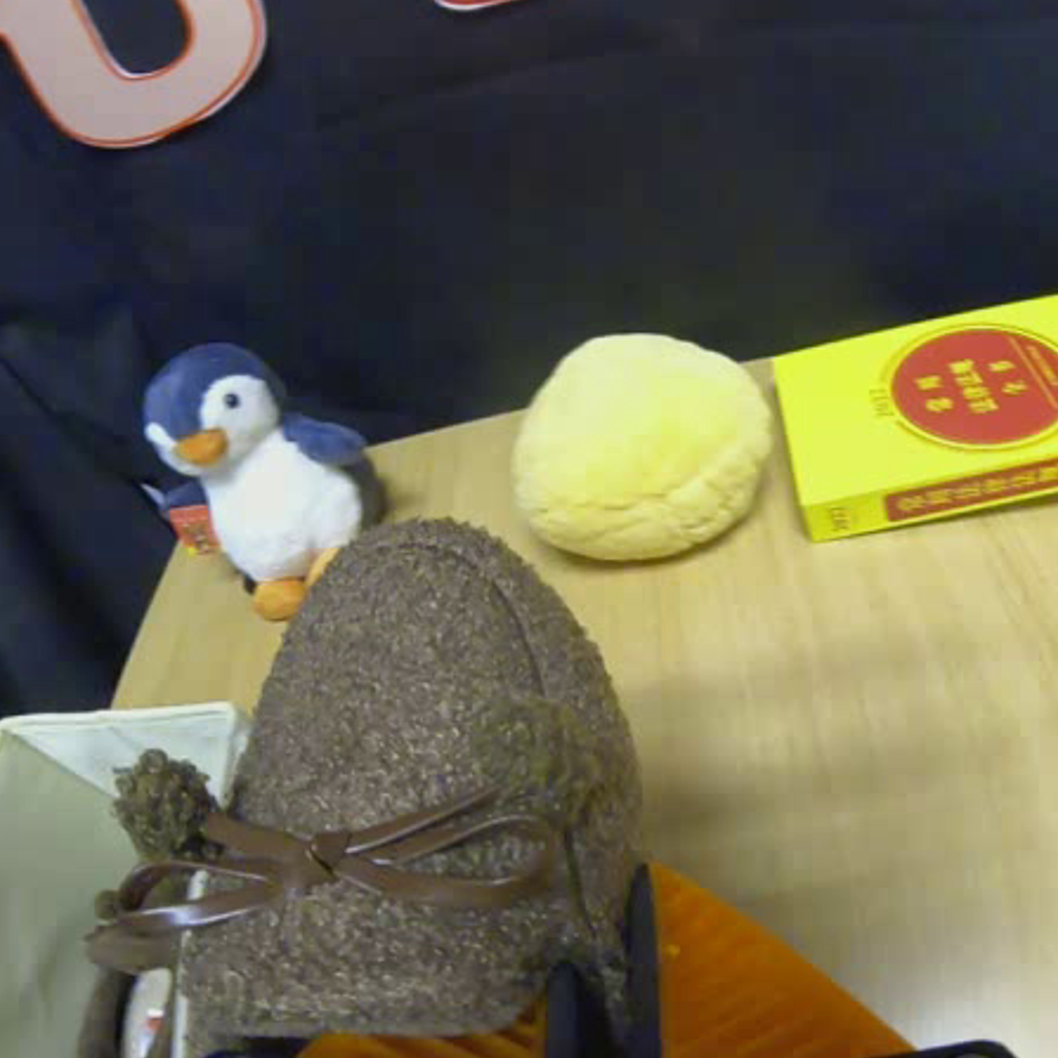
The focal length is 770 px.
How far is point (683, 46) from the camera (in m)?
0.46
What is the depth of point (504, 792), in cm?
12.3
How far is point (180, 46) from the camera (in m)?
0.44
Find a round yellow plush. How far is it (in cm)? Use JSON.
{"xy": [643, 449], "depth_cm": 44.9}
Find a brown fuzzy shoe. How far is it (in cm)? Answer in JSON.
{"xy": [433, 768], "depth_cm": 12.8}
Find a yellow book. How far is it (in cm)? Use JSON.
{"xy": [976, 414], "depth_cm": 46.3}
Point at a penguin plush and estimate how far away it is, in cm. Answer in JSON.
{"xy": [249, 482], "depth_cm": 51.6}
